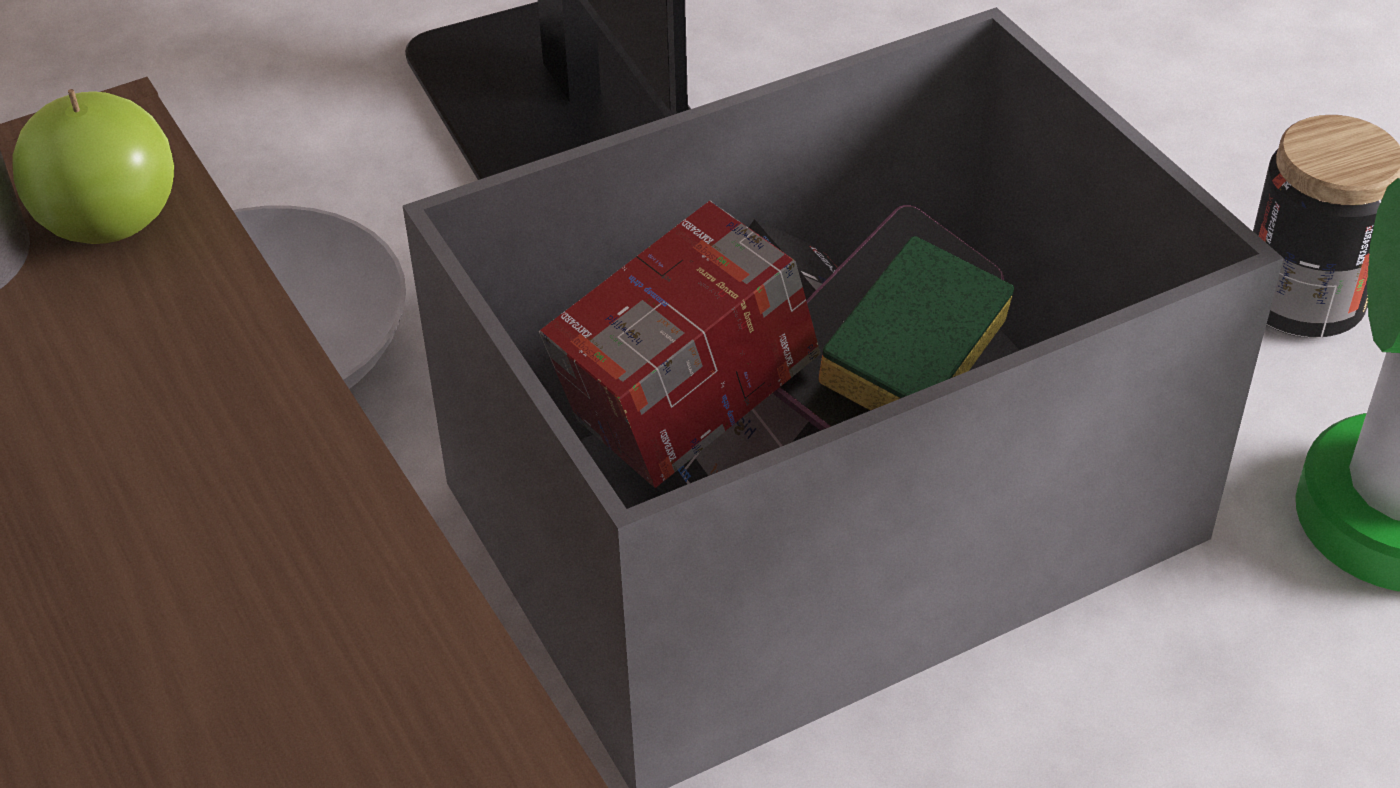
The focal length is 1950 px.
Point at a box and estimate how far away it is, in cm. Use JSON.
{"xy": [682, 341], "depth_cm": 95.9}
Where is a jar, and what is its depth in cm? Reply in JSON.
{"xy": [1324, 220], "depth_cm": 119.9}
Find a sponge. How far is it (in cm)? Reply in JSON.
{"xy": [915, 327], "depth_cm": 101.5}
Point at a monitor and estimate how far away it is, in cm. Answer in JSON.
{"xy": [552, 76], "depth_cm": 147.4}
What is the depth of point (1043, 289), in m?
1.211
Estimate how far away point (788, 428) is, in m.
1.072
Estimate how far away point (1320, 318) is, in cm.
125.4
